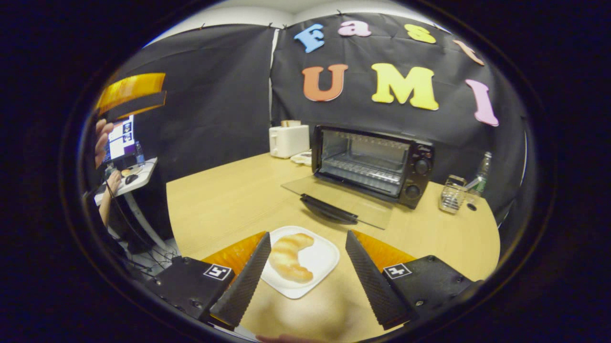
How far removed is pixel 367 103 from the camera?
0.70 meters

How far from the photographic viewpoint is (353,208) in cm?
38.5

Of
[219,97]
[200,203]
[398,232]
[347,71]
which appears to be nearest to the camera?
[398,232]

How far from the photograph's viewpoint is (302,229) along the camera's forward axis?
0.995 ft

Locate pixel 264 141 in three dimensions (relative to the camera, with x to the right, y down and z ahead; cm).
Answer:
(-30.2, -26.9, 103.1)

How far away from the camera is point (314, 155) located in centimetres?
50.0

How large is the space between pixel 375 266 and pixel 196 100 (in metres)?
1.28

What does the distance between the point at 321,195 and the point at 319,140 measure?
0.629 ft

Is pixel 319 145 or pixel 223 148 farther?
pixel 223 148

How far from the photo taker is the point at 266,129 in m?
1.01

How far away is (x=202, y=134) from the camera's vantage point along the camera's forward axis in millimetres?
888

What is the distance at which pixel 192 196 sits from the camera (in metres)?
0.41

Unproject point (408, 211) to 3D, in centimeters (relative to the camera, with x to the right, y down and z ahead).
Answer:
(28.4, 11.5, 34.8)

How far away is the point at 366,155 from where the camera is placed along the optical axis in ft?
2.07

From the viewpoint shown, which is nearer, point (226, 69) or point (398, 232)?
point (398, 232)

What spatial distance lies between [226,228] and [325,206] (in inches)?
9.21

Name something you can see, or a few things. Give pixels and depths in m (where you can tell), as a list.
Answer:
- white toaster (289, 140): 0.724 m
- black electric oven (375, 161): 0.587 m
- side desk (141, 178)
- handle (329, 210): 0.318 m
- white plate (321, 261): 0.216 m
- croissant (289, 257): 0.196 m

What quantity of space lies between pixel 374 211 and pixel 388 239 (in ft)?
0.37
